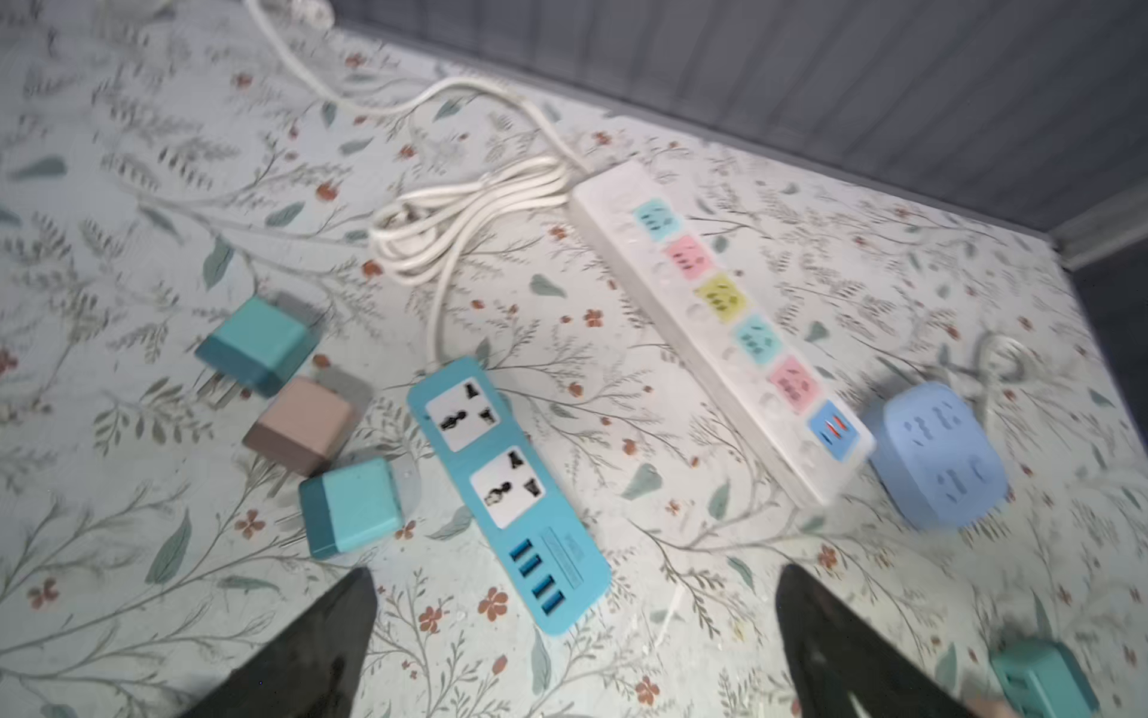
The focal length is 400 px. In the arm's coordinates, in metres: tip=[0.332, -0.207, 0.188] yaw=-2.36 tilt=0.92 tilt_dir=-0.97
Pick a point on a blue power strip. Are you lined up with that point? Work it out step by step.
Blue power strip: at (552, 559)
Where the gripper would land if lowered vertically: (510, 574)
Error right in the image ≈ 0.023 m
Error up in the image ≈ 0.006 m
Image right, in the arm's axes = (cos(yaw), sin(yaw)) = (cos(-2.36), sin(-2.36)) = (-0.710, -0.704)
Image up, in the arm's axes = (-sin(yaw), cos(yaw)) = (0.704, -0.710)
Move = error right · image right + error up · image up = 0.023 · (-0.710, -0.704) + 0.006 · (0.704, -0.710) = (-0.012, -0.020) m
New position = tip + move = (0.332, -0.207) + (-0.012, -0.020) = (0.320, -0.227) m
Distance to move = √((-0.012)² + (-0.020)²) = 0.023 m
Lined up (within 0.02 m)? 0.023 ≥ 0.02, so no
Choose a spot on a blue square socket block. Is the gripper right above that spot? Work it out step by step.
Blue square socket block: at (260, 345)
Where the gripper would land if lowered vertically: (510, 574)
Error right in the image ≈ -0.154 m
Error up in the image ≈ 0.116 m
Image right, in the arm's axes = (cos(yaw), sin(yaw)) = (cos(-2.36), sin(-2.36)) = (-0.710, -0.704)
Image up, in the arm's axes = (-sin(yaw), cos(yaw)) = (0.704, -0.710)
Move = error right · image right + error up · image up = -0.154 · (-0.710, -0.704) + 0.116 · (0.704, -0.710) = (0.191, 0.026) m
New position = tip + move = (0.332, -0.207) + (0.191, 0.026) = (0.523, -0.181) m
Distance to move = √(0.191² + 0.026²) = 0.193 m
Lined up (within 0.02 m)? 0.193 ≥ 0.02, so no
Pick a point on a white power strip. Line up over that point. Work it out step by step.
White power strip: at (763, 385)
Where the gripper would land if lowered vertically: (510, 574)
Error right in the image ≈ 0.185 m
Error up in the image ≈ 0.118 m
Image right, in the arm's axes = (cos(yaw), sin(yaw)) = (cos(-2.36), sin(-2.36)) = (-0.710, -0.704)
Image up, in the arm's axes = (-sin(yaw), cos(yaw)) = (0.704, -0.710)
Move = error right · image right + error up · image up = 0.185 · (-0.710, -0.704) + 0.118 · (0.704, -0.710) = (-0.048, -0.214) m
New position = tip + move = (0.332, -0.207) + (-0.048, -0.214) = (0.284, -0.421) m
Distance to move = √((-0.048)² + (-0.214)²) = 0.219 m
Lined up before the move (within 0.02 m)? 0.219 ≥ 0.02, so no
